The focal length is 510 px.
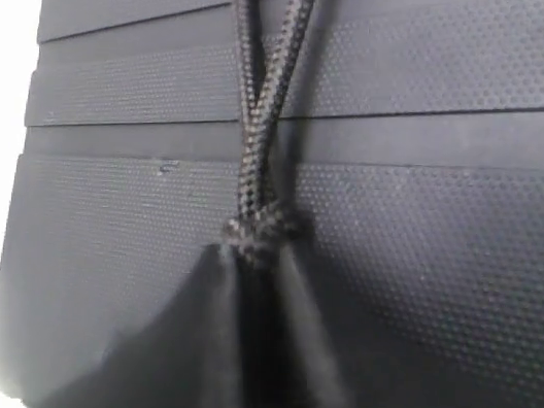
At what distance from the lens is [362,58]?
0.128 metres

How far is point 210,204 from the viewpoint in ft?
0.498

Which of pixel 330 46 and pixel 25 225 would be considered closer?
pixel 330 46

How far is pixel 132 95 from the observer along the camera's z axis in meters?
0.179

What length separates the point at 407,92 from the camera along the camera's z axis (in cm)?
12.1

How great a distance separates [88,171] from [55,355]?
0.222ft

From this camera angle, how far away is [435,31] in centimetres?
11.8

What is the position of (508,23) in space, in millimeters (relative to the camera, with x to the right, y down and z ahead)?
(51, -39, 109)

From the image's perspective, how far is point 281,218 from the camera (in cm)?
12.2

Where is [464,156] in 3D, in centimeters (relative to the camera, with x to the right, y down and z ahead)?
(4.2, -1.1, 11.2)

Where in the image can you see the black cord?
(263, 229)

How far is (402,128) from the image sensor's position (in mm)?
121

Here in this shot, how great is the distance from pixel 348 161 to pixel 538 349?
0.056 meters

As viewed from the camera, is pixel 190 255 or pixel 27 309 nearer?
pixel 190 255

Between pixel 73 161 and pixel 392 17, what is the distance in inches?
5.17

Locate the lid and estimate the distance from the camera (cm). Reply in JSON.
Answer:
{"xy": [444, 253], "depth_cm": 11.2}

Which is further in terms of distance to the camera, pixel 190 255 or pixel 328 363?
pixel 190 255

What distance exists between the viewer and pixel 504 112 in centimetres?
10.8
